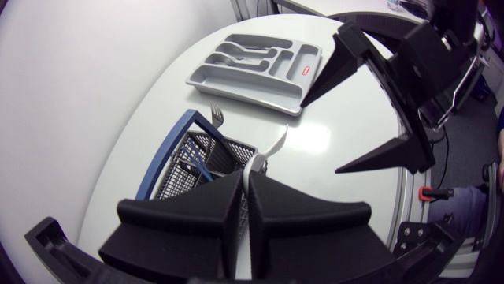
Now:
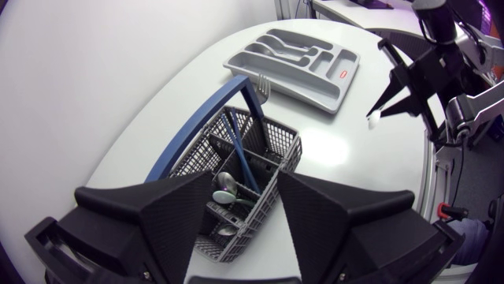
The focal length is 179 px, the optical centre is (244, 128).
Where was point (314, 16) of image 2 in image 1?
[276, 9]
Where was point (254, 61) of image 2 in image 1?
[215, 72]
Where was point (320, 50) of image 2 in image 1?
[279, 50]
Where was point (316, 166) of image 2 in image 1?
[286, 170]
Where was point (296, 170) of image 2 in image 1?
[266, 177]
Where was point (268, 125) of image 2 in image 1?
[229, 144]
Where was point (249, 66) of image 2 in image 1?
[211, 78]
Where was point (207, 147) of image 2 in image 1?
[180, 172]
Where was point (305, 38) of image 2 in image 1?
[264, 39]
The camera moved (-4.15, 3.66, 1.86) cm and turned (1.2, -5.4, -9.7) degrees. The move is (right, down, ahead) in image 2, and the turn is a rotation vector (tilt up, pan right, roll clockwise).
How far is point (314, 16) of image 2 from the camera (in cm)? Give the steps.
In image 1: (276, 9)
Lens distortion: too large to triangulate
Depth ≈ 115.3 cm
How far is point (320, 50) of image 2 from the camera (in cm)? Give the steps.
In image 1: (279, 50)
Lens distortion: too large to triangulate
Depth ≈ 48.3 cm
